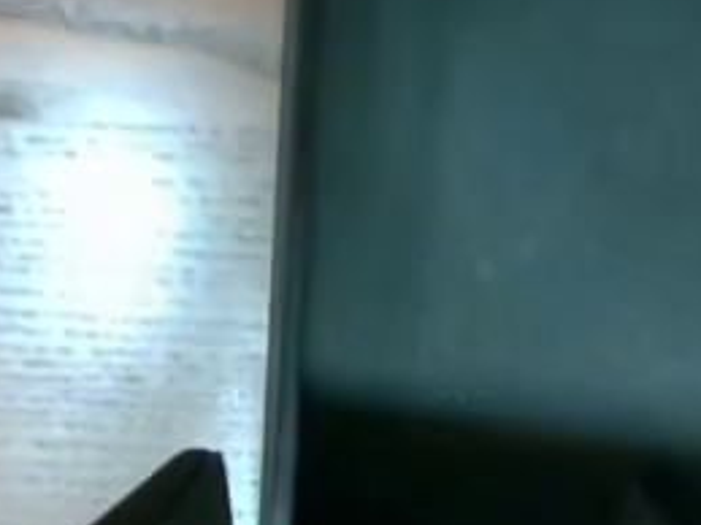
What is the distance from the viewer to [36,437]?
0.200 meters

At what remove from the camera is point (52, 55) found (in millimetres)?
158

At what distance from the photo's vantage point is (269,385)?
0.630ft

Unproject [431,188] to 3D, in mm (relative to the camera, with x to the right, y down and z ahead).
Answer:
(16, -14, 168)

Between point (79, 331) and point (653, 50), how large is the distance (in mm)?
127

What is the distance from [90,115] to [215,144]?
0.023 meters

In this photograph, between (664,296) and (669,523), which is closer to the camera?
(669,523)

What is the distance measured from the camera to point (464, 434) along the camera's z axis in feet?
0.642

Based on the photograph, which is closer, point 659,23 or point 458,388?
point 659,23

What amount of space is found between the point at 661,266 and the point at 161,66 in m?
0.107

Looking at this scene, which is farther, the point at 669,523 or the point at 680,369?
the point at 680,369

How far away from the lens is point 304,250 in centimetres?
17.5

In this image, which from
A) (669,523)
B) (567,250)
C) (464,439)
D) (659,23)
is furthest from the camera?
(464,439)

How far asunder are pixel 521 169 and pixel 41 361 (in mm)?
107

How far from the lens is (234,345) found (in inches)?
7.46

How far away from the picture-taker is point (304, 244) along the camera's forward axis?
0.175 m

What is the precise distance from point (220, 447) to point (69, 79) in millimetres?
88

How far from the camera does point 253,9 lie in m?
0.155

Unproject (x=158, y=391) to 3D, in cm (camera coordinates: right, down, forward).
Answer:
(-4.1, 2.7, 19.5)

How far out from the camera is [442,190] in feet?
0.553

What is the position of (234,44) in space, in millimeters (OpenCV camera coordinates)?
(-21, -39, 158)

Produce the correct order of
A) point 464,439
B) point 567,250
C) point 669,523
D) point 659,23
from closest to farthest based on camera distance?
point 669,523 < point 659,23 < point 567,250 < point 464,439

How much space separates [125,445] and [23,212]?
5.9 centimetres
